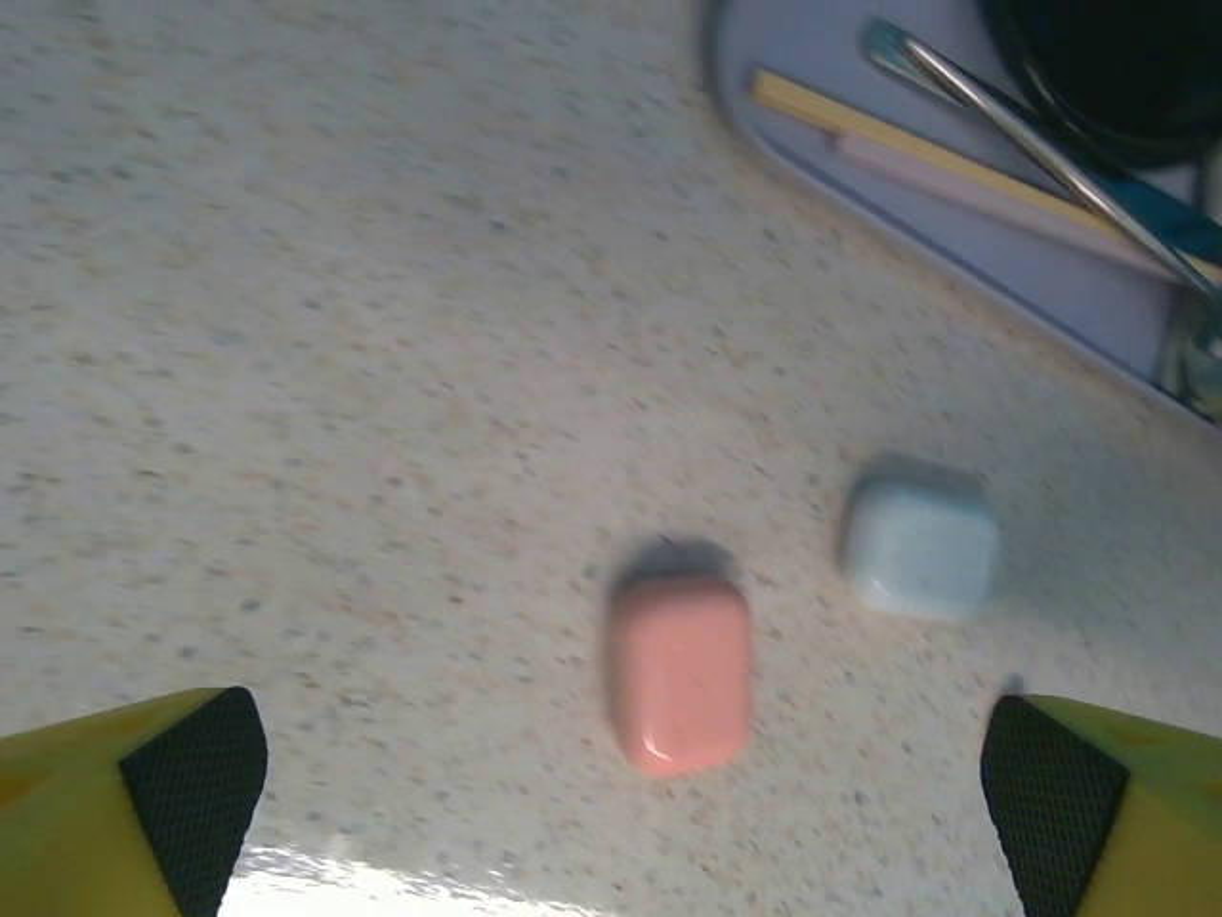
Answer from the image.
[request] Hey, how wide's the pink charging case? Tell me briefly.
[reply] 42 millimetres, roughly.
